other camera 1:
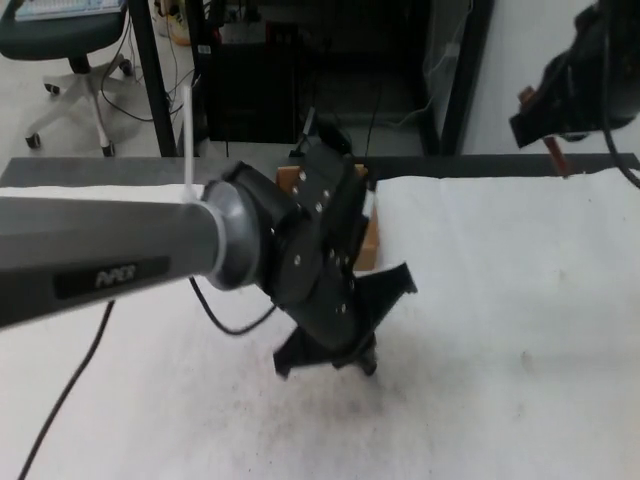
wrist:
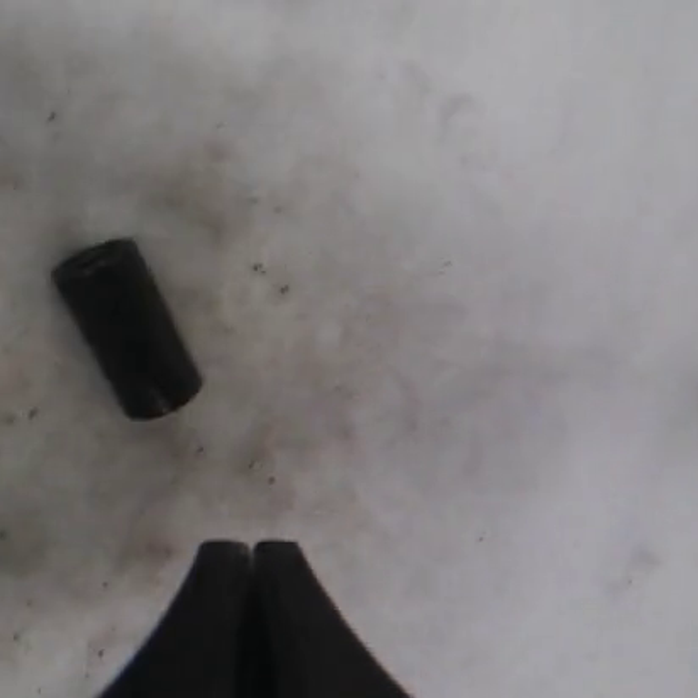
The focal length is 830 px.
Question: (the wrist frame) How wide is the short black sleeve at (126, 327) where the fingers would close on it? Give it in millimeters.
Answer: 18 millimetres

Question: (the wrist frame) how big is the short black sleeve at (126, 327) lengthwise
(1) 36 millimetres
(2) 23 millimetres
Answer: (1)

